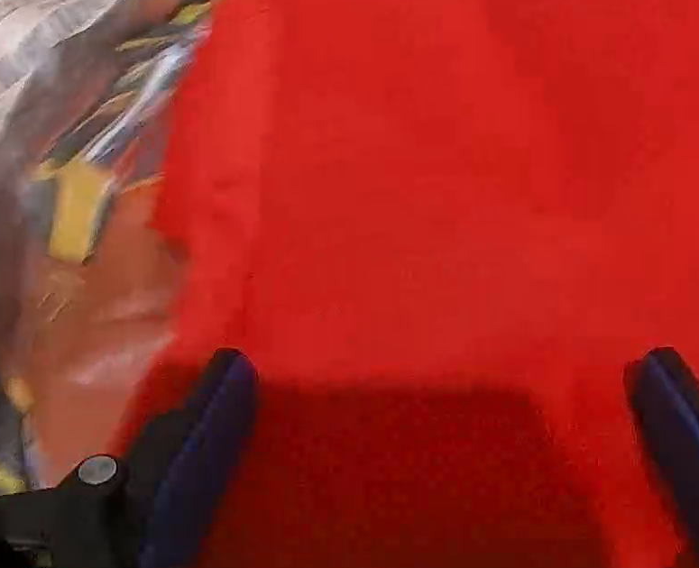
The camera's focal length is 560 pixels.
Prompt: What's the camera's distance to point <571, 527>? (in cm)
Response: Approximately 10.3 centimeters.

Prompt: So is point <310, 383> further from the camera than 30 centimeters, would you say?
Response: No

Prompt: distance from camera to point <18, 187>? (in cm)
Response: It's about 18.4 centimeters away.

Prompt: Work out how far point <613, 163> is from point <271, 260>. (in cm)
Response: I get 9.6 centimeters.

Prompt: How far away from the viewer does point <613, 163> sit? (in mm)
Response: Maybe 139 millimeters.

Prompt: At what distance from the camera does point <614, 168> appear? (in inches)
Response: Looks like 5.5 inches.

